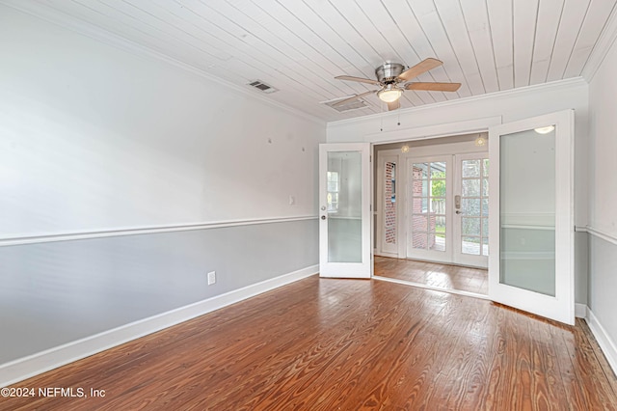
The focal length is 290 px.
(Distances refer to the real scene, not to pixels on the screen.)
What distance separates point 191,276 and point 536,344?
3.10 m

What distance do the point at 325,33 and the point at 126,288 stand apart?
8.55ft

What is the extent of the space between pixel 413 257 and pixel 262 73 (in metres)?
4.48

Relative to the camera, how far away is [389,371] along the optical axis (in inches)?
79.3

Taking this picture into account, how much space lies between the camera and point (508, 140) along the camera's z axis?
3.26 m

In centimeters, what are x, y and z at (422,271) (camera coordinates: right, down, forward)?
(189, 109, 482)

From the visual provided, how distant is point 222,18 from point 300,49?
69 cm

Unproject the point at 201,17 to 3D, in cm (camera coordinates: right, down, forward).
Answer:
(-76, -133, 207)

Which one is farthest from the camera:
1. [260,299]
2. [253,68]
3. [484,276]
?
[484,276]

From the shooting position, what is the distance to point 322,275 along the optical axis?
444 cm

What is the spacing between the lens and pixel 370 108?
404 cm

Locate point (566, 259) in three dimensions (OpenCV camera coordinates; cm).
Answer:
(245, 51, 277)

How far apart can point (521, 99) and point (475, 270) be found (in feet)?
9.36

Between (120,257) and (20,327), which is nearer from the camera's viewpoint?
(20,327)

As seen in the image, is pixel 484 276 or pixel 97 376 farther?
pixel 484 276

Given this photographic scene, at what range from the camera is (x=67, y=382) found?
1.89m

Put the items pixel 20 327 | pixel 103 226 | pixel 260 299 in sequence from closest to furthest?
pixel 20 327
pixel 103 226
pixel 260 299

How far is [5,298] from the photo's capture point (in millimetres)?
1846

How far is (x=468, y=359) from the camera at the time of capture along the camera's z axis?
2.16 m

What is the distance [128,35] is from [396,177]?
4.99m

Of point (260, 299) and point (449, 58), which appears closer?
point (449, 58)

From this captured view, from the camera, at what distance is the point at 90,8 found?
77.8 inches

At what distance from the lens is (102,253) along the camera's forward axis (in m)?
2.28
